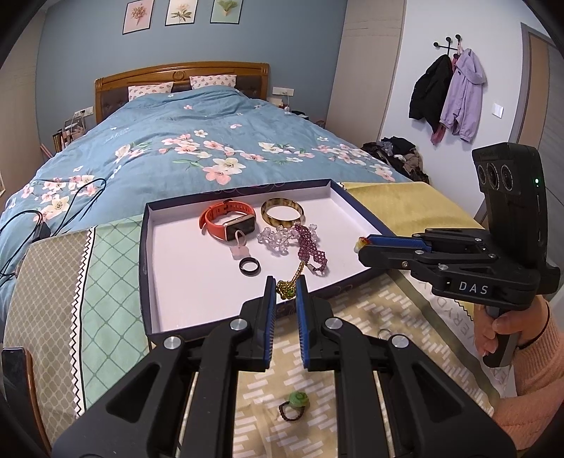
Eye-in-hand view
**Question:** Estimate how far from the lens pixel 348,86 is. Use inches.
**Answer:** Pixel 348,86 sits about 80 in away.

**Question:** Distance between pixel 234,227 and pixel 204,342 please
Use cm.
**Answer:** I get 19 cm.

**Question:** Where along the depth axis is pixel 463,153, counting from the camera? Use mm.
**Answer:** The camera is 1124 mm from pixel 463,153.

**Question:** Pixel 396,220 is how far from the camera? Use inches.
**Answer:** 14 in, roughly.

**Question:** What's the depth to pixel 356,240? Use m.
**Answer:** Around 0.30 m.

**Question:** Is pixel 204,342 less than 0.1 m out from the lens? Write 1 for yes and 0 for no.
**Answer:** 1

